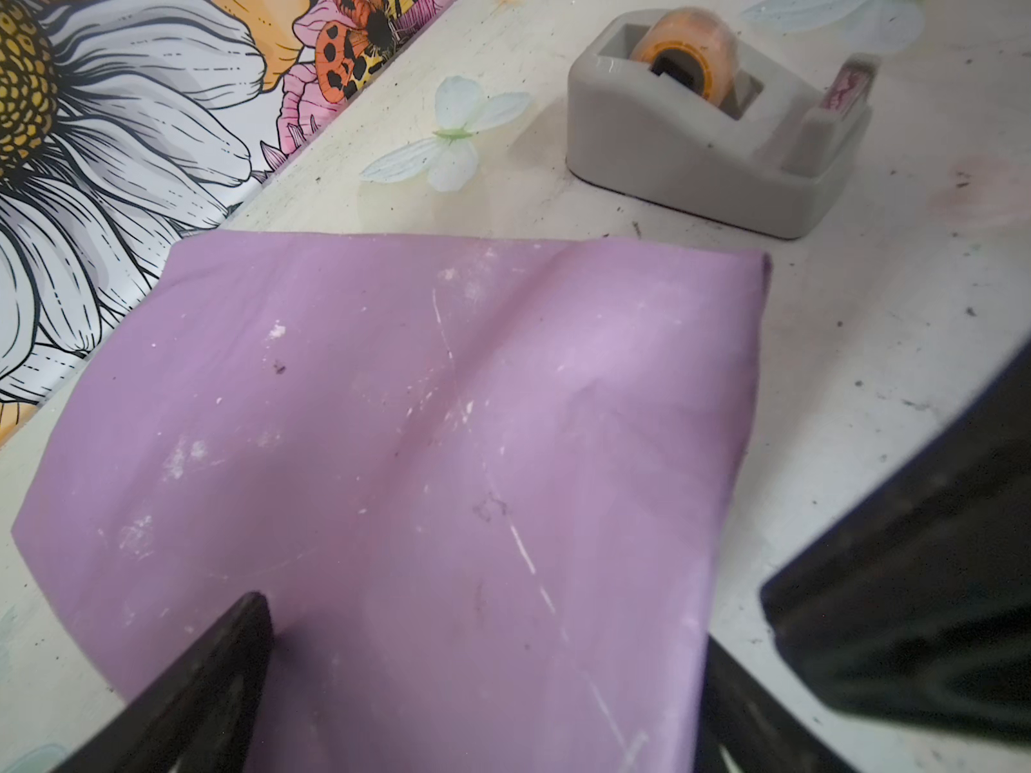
| closer to viewer the tape dispenser vs the lilac paper | lilac paper |
| the tape dispenser estimated length (cm) | 11.7 |
